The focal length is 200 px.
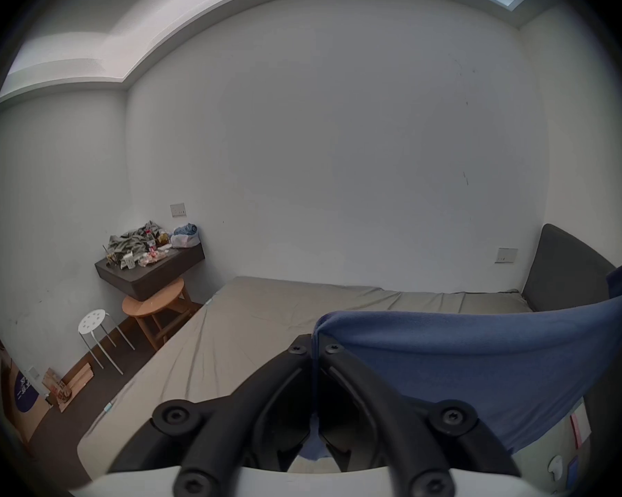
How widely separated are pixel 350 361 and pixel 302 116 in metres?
1.007

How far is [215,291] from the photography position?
1.447m

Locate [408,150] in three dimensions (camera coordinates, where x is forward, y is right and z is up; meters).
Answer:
(0.756, 0.445, 0.449)

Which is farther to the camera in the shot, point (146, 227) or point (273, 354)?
point (146, 227)

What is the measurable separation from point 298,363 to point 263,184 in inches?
40.61

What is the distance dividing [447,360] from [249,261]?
3.978 feet

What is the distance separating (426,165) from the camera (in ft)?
2.485

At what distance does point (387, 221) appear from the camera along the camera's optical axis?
91.2 cm

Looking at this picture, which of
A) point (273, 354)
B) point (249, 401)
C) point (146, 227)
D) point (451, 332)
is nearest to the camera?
point (249, 401)

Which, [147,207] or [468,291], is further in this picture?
[147,207]

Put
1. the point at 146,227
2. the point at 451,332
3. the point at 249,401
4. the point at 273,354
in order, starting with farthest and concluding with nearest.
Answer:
the point at 146,227 → the point at 273,354 → the point at 451,332 → the point at 249,401

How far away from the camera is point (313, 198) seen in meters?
0.964

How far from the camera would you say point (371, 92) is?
2.249 ft

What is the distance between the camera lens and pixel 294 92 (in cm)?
76.4

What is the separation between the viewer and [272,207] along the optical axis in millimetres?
1035

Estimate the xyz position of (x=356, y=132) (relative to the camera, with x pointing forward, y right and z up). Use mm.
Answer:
(786, 210, 534)

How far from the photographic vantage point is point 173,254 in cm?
106.3

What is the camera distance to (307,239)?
1.062 m

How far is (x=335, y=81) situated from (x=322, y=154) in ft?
1.243

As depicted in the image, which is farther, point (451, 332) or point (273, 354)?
point (273, 354)

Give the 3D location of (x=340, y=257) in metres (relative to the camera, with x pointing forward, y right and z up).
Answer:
(1.054, 0.158, -0.049)

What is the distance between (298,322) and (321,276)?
0.339m

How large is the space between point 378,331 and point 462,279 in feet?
3.739
